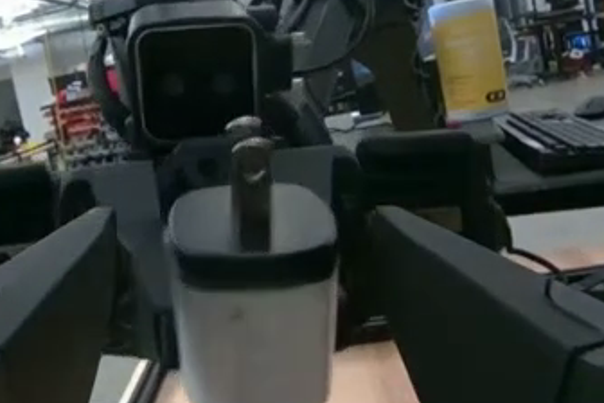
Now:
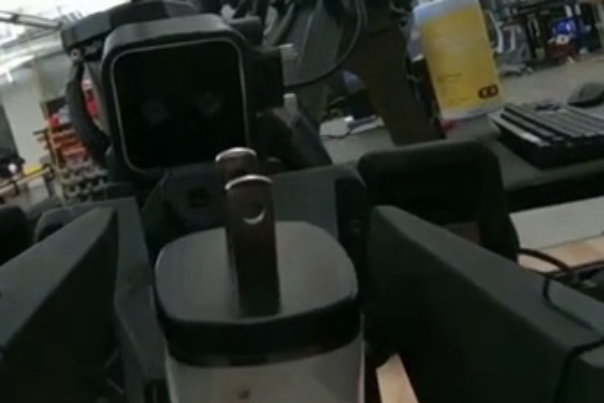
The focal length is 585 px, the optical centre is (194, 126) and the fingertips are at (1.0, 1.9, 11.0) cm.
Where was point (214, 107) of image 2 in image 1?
[227, 86]
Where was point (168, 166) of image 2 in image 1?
[181, 137]
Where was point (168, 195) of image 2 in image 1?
[179, 163]
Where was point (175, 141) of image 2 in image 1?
[189, 115]
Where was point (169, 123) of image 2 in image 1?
[185, 98]
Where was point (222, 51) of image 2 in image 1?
[238, 35]
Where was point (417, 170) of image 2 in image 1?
[411, 155]
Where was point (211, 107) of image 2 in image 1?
[224, 86]
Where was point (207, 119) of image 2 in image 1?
[220, 97]
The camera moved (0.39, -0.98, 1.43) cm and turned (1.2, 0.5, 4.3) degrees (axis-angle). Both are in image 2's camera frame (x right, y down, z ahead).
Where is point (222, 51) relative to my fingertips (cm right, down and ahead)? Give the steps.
In image 1: (238, 35)
Lens distortion: small
Without the rotation = (238, 35) rotated by (-1.2, -0.5, -4.3) degrees = (226, 45)
Parallax in y = 45 - 51 = -6 px, too small to triangulate
Estimated depth ≈ 18.2 cm
Right of the camera = (x - centre x) * depth / focal length = (222 - 194) * 18.2 / 585 = 0.9 cm
Down from the camera = (y - centre y) * depth / focal length = (51 - 126) * 18.2 / 585 = -2.3 cm
From the fingertips = (right, down, depth) - fingertips = (0.9, -2.3, 18.2) - (1.0, 1.9, 11.0) = (-0.1, -4.2, 7.2) cm
Would closing now pinch that exact spot? no
